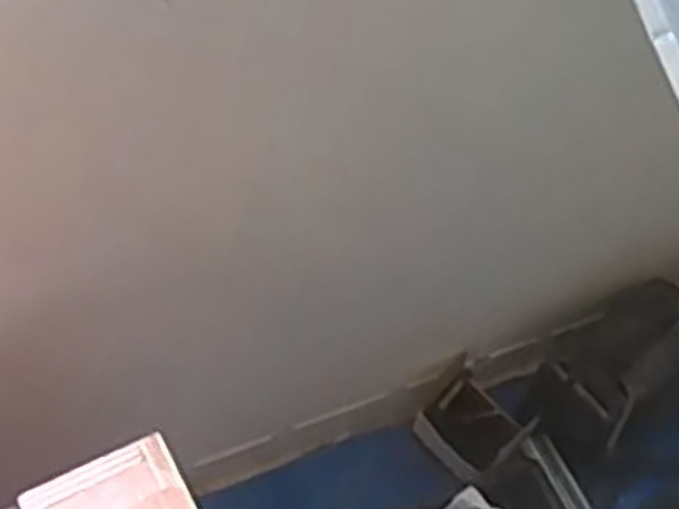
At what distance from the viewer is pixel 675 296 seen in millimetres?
1394

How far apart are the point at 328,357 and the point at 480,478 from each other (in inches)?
11.09

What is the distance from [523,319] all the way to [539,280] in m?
0.07

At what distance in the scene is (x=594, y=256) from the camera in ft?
4.95

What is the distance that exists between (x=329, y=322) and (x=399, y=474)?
32.2cm

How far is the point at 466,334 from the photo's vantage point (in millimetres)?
1486

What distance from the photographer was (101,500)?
0.76 m

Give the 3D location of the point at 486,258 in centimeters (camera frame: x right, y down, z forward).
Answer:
(21.2, 0.5, 143.8)

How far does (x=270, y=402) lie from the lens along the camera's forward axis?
54.88 inches

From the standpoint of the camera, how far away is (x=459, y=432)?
153.0cm

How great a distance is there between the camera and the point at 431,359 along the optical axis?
1.48m

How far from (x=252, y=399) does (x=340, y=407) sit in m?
0.16

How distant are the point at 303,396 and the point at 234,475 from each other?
6.12 inches

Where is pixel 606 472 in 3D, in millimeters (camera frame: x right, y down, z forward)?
(400, 327, 1494)

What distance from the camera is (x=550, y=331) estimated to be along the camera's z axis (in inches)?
61.18

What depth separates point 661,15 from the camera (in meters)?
0.72

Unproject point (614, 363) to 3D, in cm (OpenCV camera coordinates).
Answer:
(39.1, 15.6, 141.7)

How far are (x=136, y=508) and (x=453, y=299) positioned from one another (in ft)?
2.59
